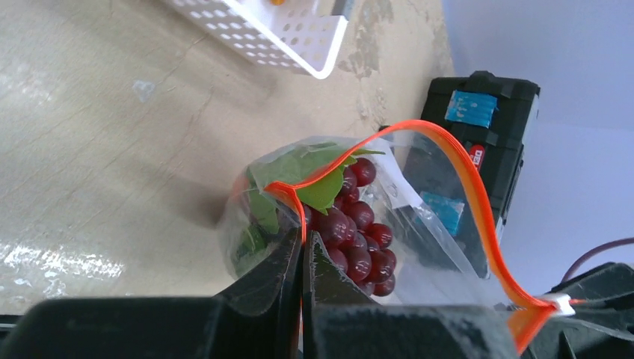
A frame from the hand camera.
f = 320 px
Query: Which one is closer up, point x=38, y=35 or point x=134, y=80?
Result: point x=38, y=35
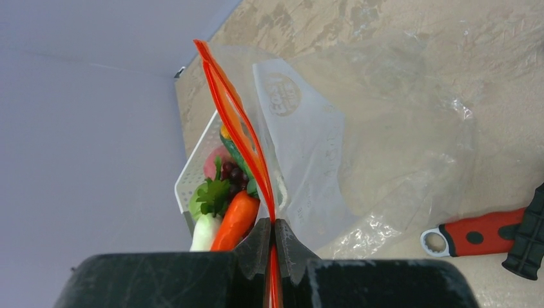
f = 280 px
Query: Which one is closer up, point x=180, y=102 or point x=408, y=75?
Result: point x=408, y=75
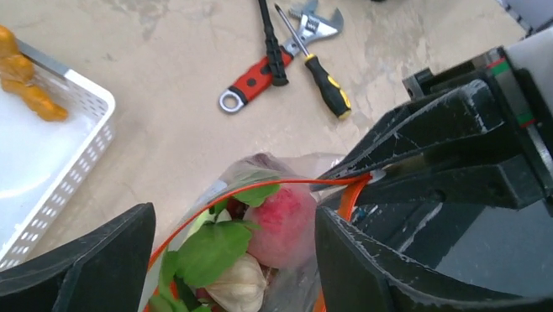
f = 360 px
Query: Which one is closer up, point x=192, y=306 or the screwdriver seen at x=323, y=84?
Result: point x=192, y=306
